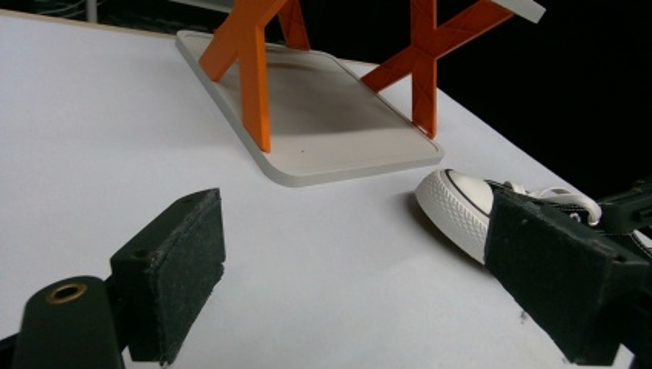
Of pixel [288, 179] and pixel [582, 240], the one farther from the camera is pixel [288, 179].
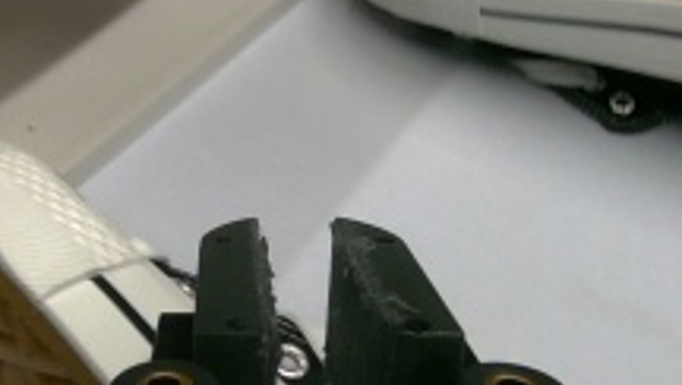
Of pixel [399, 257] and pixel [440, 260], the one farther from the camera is pixel [440, 260].
